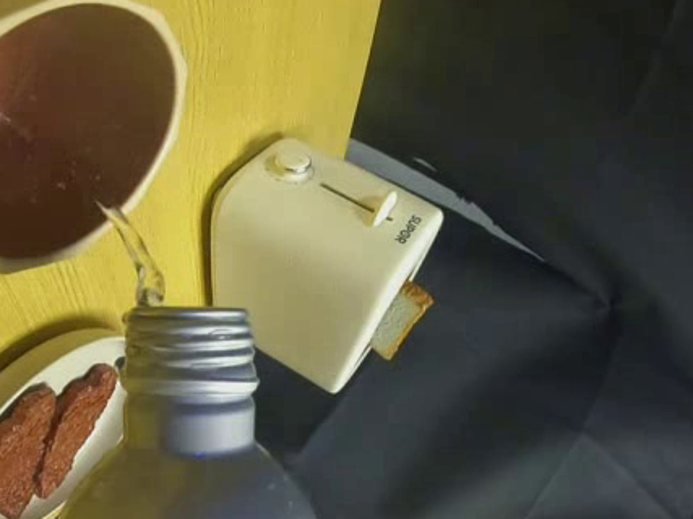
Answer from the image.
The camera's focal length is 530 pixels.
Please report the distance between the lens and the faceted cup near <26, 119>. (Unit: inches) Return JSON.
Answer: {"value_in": 5.9}
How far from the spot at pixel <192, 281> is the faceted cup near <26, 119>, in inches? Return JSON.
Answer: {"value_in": 12.2}
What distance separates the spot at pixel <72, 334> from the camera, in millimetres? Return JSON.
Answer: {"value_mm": 278}
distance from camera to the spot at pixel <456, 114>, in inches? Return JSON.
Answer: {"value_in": 35.8}
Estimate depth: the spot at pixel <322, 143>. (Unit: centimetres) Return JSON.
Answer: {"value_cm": 57.8}
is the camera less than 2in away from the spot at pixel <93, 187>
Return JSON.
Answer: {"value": false}
